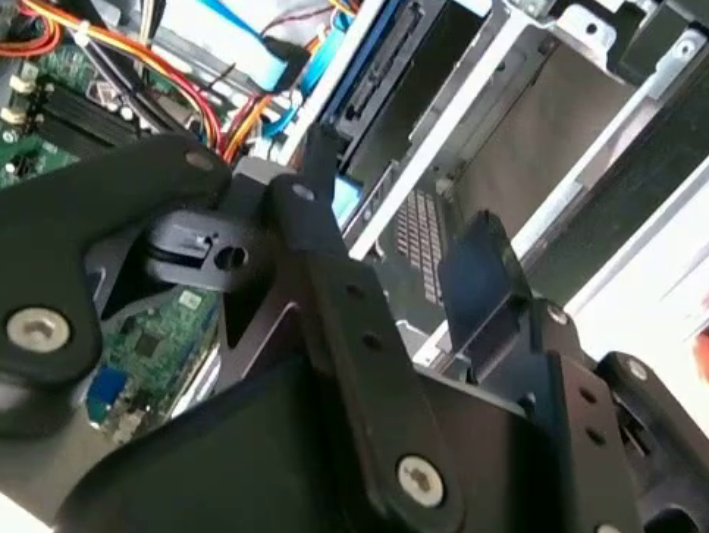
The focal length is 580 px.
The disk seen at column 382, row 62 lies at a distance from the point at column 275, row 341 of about 111 mm.
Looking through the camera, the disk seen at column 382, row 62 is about 175 mm away.
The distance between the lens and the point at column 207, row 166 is 106 mm.
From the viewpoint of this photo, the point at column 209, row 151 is 110 mm away.
